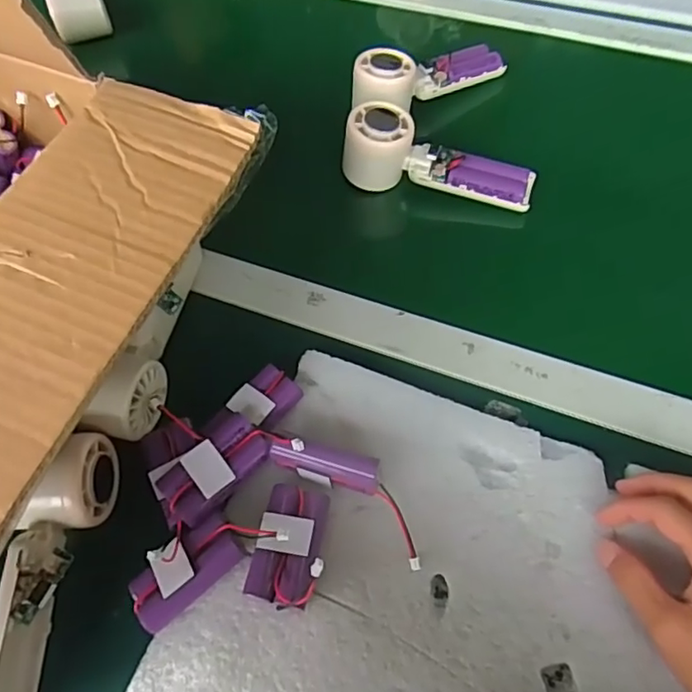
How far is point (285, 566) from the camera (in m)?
0.33
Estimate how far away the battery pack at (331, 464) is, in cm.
35.8
